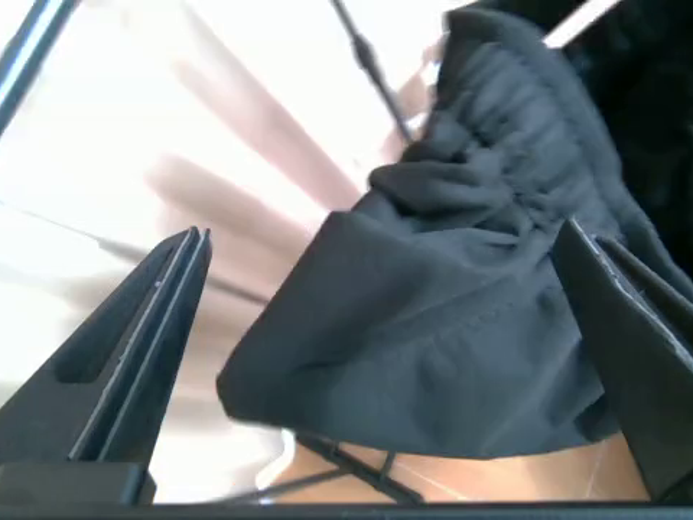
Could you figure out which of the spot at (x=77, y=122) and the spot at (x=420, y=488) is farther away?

the spot at (x=420, y=488)

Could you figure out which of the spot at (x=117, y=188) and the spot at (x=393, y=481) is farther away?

the spot at (x=393, y=481)

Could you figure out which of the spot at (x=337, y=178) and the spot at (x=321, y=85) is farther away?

the spot at (x=337, y=178)

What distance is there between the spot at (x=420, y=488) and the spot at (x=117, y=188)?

107.5 centimeters

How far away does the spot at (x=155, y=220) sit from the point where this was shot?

83.6 centimeters

